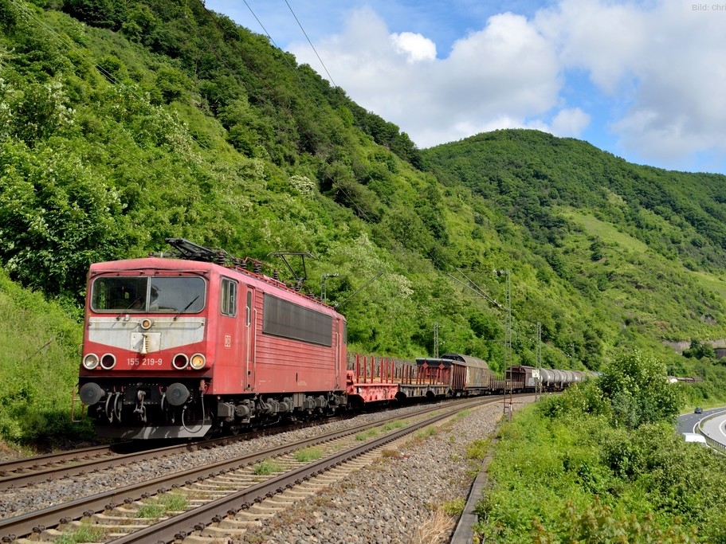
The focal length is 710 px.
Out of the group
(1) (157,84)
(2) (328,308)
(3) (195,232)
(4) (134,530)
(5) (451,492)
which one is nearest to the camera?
(4) (134,530)

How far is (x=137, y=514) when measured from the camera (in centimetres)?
900

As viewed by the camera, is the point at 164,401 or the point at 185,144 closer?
the point at 164,401

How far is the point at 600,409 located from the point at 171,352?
69.2ft

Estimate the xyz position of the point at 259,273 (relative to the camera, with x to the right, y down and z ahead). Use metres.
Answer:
(-2.75, 0.04, 18.82)

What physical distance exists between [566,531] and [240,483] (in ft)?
17.5

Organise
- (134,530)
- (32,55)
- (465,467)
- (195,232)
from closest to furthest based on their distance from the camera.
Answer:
(134,530)
(465,467)
(195,232)
(32,55)

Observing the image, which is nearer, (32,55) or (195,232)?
(195,232)

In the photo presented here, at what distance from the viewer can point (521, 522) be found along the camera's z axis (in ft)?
31.7

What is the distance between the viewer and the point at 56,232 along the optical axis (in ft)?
77.8

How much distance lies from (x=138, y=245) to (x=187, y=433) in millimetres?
12586

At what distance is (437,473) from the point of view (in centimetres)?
1500

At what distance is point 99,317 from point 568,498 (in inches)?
385

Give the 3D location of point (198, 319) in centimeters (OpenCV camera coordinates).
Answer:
(-336, 98, 1448)

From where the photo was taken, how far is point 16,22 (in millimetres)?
52287

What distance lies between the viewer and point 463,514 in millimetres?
10624

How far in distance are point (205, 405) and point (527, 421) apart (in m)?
15.5

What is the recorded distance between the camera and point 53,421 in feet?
52.1

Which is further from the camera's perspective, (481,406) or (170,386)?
(481,406)

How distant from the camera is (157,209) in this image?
32.3 metres

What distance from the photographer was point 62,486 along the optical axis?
1064 cm

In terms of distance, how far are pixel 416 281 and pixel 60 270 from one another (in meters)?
47.9

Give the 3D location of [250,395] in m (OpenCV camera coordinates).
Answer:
(-2.75, 3.03, 17.35)
